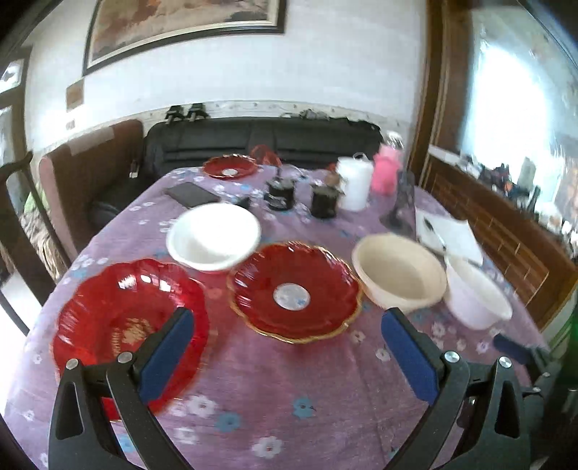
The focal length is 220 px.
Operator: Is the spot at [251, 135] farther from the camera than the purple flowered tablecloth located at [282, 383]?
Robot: yes
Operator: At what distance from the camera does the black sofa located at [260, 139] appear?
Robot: It's 1.386 meters away.
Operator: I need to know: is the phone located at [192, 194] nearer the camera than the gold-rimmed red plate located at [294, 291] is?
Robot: no
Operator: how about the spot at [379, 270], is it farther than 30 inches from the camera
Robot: no
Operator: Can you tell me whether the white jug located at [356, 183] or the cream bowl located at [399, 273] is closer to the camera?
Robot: Going with the cream bowl.
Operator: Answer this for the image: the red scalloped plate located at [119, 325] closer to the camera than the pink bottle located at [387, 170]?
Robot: yes
